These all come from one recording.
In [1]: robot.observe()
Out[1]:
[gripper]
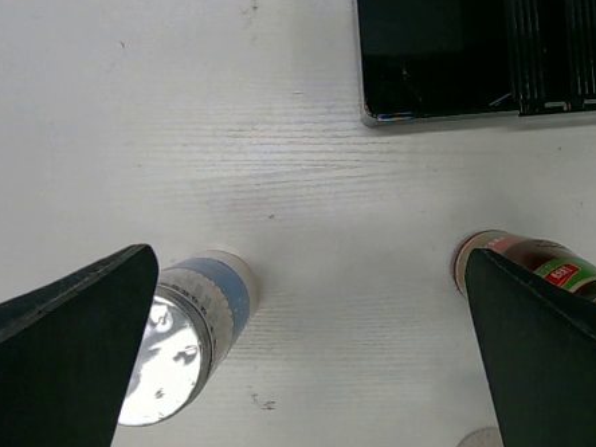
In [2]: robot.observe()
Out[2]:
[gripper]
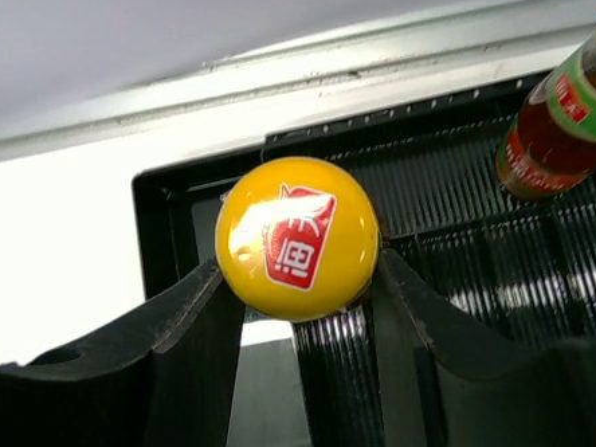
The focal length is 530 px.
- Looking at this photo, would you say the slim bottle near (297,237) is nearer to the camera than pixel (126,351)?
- No.
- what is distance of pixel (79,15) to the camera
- ~33 cm.
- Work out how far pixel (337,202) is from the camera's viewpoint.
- ~10 cm.
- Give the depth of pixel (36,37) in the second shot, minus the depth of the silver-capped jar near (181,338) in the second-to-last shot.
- 13 cm.
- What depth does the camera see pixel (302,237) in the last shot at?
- ~10 cm.
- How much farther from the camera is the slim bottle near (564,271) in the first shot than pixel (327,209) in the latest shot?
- 11 cm.
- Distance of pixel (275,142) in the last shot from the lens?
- ~33 cm.
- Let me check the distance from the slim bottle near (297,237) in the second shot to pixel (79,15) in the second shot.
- ~30 cm.
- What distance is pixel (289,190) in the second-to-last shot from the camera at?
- ~36 cm.
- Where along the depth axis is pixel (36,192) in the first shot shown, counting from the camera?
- ~37 cm.
